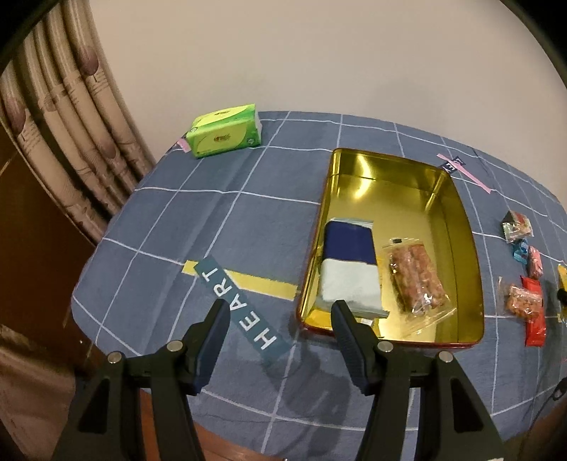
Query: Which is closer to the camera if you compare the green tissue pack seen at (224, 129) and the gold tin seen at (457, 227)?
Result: the gold tin
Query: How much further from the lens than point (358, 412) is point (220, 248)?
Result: about 11.6 centimetres
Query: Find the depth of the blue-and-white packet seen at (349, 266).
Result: about 18.7 centimetres
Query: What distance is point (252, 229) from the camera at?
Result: about 26.6 centimetres
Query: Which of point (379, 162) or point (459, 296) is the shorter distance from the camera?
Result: point (459, 296)
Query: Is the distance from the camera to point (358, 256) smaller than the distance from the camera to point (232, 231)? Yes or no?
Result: yes
